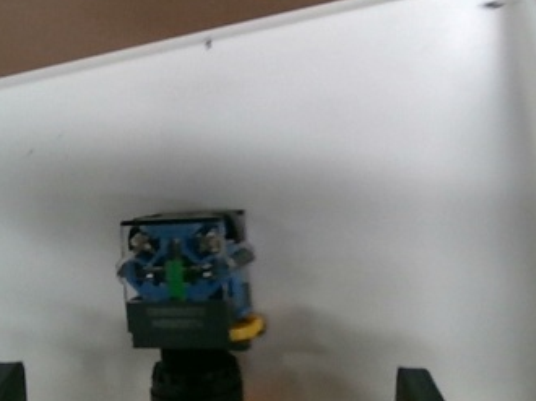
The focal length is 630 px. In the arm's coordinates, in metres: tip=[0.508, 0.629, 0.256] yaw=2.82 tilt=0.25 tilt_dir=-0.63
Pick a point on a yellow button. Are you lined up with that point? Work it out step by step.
Yellow button: pixel (189, 327)
Spot straight below the gripper: (246, 337)
Offset right in the image ≈ -0.017 m
Offset up in the image ≈ 0.004 m
Image right, in the arm's axes = (cos(yaw), sin(yaw)) = (cos(2.82), sin(2.82)) = (-0.949, 0.316)
Image up, in the arm's axes = (-sin(yaw), cos(yaw)) = (-0.316, -0.949)
Move = offset right × image right + offset up × image up = -0.017 × (-0.949, 0.316) + 0.004 × (-0.316, -0.949) = (0.015, -0.009) m
Target = tip + move = (0.508, 0.629) + (0.015, -0.009) = (0.523, 0.620) m
Distance to move = √(0.015² + (-0.009)²) = 0.017 m
Lined up (within 0.02 m)? 0.017 < 0.02, so yes
